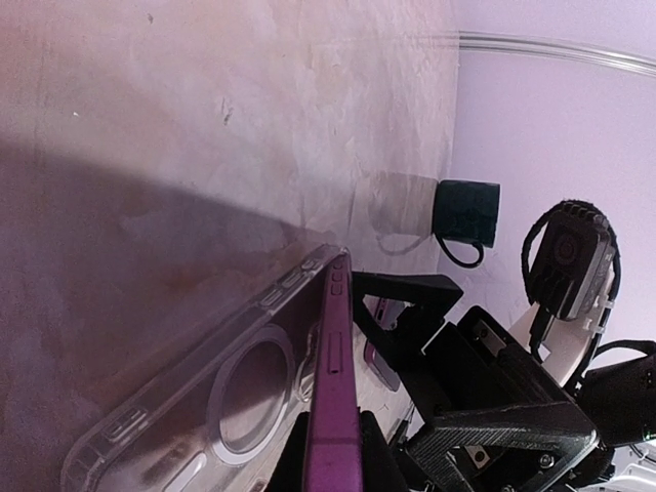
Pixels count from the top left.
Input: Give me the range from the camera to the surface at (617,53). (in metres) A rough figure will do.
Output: Approximately 0.50m.
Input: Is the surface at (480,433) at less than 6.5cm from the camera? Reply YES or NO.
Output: NO
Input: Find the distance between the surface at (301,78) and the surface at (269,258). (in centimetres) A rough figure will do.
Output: About 7cm apart.
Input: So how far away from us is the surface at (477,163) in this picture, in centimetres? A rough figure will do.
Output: 64cm.
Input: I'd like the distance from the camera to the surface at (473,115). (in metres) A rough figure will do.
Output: It's roughly 0.65m from the lens.
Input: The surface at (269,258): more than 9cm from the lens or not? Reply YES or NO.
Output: YES
